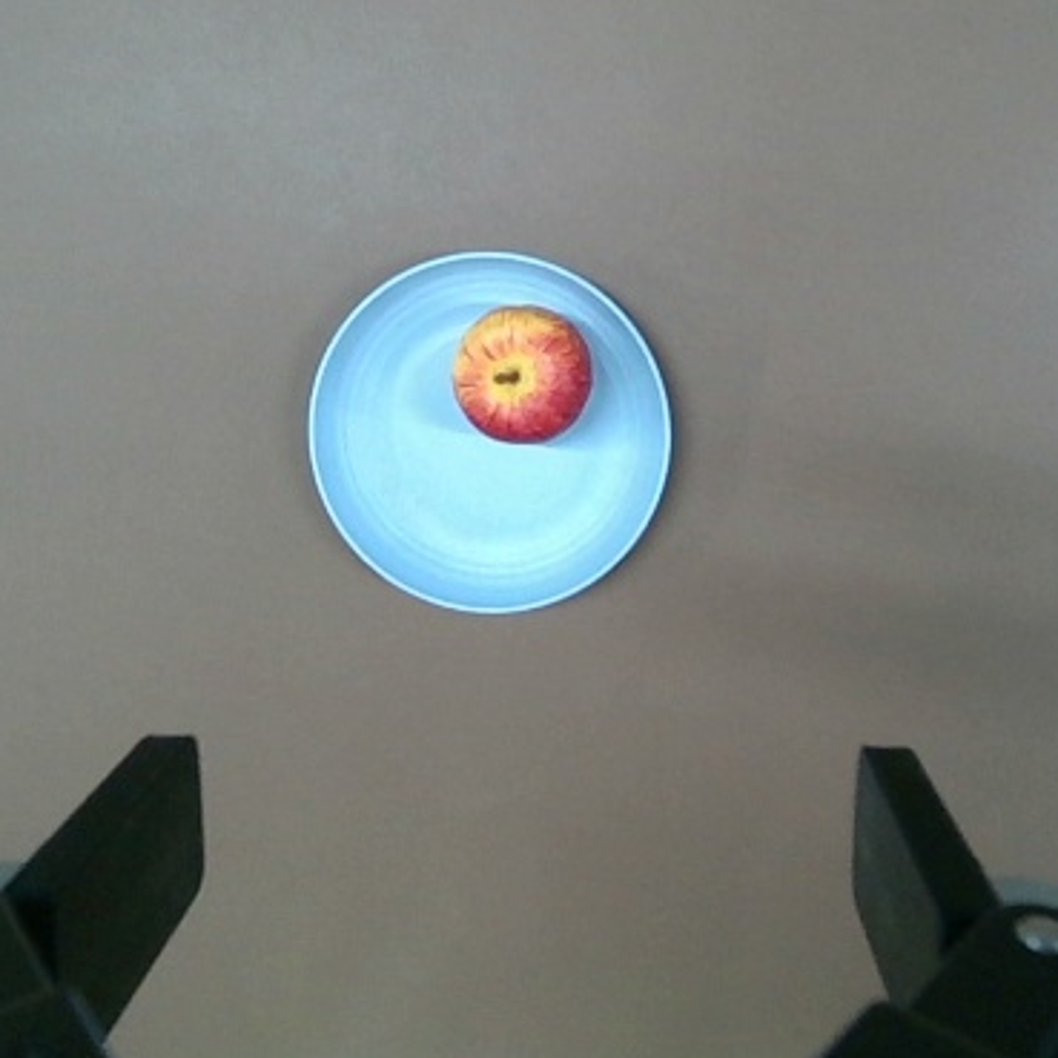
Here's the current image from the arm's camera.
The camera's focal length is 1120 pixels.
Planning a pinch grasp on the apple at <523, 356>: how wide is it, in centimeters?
7.0 cm.
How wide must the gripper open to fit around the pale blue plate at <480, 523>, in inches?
7.8 in.
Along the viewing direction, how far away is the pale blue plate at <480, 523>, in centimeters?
63.1 cm.
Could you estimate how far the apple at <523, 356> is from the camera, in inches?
22.3 in.
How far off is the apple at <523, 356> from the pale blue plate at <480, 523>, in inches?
4.6 in.
